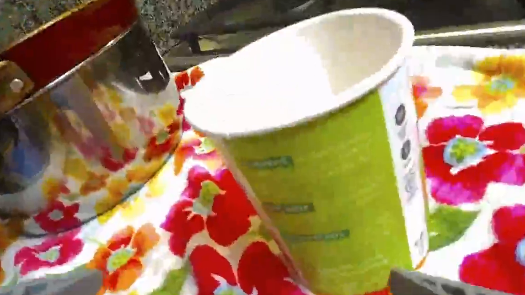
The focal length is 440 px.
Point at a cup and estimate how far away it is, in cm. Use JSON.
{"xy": [306, 111], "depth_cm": 12.7}
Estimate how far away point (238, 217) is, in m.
0.251
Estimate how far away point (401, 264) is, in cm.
16.9
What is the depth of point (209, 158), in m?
0.325
